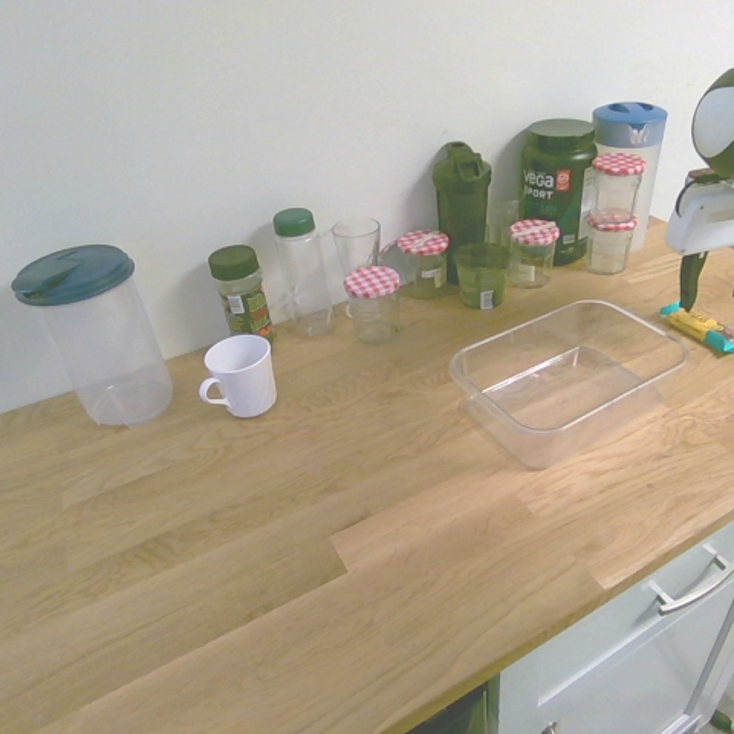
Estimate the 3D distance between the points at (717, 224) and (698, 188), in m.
0.055
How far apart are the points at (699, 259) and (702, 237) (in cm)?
3.7
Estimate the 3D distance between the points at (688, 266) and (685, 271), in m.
0.011
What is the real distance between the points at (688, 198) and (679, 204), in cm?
1.2
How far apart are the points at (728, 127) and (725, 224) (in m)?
0.195
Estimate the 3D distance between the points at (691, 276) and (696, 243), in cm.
5.6
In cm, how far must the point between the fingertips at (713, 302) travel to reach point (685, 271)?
8.1
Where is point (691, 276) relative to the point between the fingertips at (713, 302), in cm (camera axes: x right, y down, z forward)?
-5.4, -2.8, -5.4
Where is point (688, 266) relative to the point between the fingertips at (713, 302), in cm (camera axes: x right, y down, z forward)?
-5.9, -4.0, -5.4
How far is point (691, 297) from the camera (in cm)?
79.5
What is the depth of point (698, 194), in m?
0.698
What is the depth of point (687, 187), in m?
0.697
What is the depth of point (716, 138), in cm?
57.3
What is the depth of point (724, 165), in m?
0.585
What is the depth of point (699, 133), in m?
0.593
